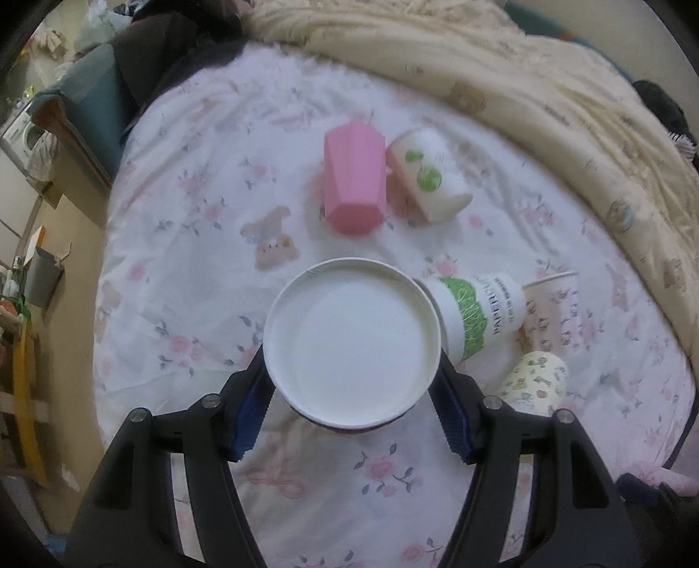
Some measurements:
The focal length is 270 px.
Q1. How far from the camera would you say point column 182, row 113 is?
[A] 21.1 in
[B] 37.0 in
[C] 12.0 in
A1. C

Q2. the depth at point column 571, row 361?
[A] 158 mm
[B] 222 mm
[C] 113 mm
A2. A

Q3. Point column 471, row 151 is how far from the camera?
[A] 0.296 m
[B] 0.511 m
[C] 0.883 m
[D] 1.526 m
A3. A

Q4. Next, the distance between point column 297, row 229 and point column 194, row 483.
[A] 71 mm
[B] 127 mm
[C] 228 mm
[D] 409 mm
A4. C

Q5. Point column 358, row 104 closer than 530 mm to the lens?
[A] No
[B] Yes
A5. B

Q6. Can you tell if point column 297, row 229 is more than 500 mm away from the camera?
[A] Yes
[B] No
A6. B

